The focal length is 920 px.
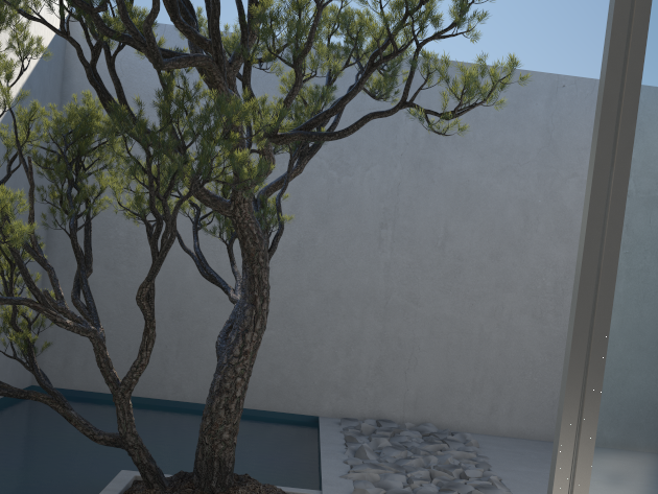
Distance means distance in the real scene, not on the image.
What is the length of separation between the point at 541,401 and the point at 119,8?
485 cm

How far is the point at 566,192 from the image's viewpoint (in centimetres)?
696

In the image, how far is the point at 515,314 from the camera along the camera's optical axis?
693 centimetres

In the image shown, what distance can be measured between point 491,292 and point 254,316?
335cm

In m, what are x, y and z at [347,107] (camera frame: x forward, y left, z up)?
(6.95, -0.14, 1.03)

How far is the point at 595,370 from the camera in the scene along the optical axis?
1042mm

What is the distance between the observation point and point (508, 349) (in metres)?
6.92

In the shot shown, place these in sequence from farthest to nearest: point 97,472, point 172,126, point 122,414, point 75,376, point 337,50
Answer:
point 75,376
point 97,472
point 337,50
point 122,414
point 172,126

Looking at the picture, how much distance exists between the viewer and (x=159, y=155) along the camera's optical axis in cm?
335

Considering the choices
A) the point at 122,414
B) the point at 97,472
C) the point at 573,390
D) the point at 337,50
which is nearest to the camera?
the point at 573,390

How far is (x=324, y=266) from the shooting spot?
6912 mm

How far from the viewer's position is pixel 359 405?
6893 millimetres

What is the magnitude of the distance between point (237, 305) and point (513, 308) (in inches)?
131

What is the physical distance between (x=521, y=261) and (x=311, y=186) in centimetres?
168

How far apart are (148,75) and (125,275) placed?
4.84ft

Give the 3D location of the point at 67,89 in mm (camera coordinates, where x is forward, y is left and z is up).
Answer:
(6911, 1913, 1147)

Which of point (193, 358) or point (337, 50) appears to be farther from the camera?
point (193, 358)

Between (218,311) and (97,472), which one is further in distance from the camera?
(218,311)

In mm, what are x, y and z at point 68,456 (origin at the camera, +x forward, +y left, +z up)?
(4895, 1391, -1120)

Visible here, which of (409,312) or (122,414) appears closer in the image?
(122,414)

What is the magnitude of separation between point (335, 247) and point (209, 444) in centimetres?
320

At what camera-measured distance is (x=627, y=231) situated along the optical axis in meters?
1.06

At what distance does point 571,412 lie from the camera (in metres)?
1.04
